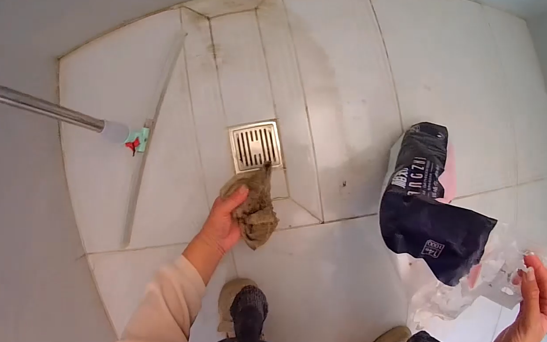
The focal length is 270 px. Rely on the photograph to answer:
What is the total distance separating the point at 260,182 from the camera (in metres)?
0.435

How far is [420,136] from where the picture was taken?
433 millimetres

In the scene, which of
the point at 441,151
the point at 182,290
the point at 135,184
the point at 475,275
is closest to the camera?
the point at 475,275

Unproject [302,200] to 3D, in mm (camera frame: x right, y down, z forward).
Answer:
(57, 57, 533)

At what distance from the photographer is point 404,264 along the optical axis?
27.0 centimetres

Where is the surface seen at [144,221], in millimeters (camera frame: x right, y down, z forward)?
(-277, 104, 529)

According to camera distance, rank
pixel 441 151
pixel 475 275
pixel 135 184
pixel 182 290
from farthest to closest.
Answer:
pixel 135 184 > pixel 441 151 > pixel 182 290 > pixel 475 275

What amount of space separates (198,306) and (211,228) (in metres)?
0.125

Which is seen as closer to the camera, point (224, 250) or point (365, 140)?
point (224, 250)

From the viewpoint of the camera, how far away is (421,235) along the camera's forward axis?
249mm

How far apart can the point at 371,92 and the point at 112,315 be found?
816 mm

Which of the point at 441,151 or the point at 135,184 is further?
the point at 135,184

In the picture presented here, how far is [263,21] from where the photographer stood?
1.686 ft

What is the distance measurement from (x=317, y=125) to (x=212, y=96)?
0.214 m

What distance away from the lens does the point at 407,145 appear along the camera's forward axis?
0.418m

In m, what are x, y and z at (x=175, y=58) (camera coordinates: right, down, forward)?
(-0.197, -0.237, 0.502)

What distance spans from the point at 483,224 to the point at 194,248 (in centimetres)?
39.2

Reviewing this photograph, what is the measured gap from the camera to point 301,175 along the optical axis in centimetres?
53.1

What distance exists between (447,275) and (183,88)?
538mm

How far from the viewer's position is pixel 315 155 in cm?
52.7

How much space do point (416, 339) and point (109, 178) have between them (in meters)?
0.760

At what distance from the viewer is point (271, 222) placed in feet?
1.449

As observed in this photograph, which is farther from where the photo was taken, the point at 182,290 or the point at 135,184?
the point at 135,184
